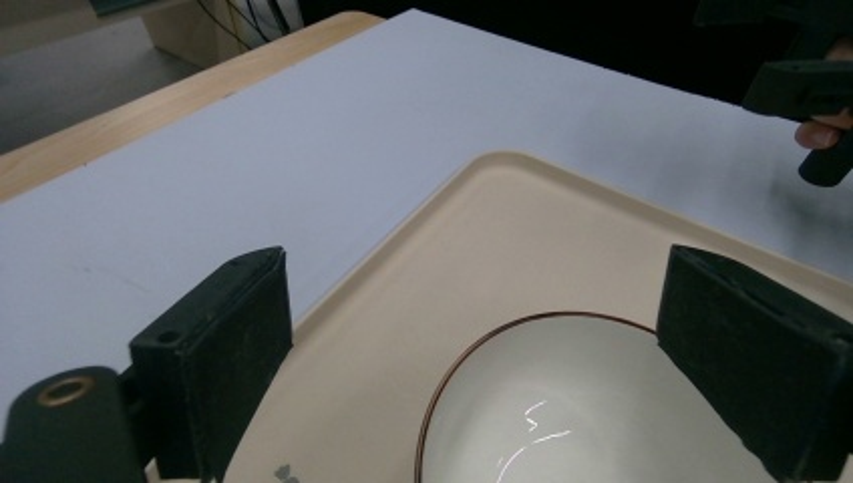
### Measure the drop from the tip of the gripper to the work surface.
112 millimetres

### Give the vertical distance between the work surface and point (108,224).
0 millimetres

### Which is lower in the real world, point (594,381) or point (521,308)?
point (521,308)

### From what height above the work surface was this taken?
198 millimetres

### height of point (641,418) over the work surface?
35 millimetres

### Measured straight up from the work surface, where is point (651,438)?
30 millimetres

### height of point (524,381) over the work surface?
42 millimetres

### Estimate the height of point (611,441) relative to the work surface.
20 millimetres

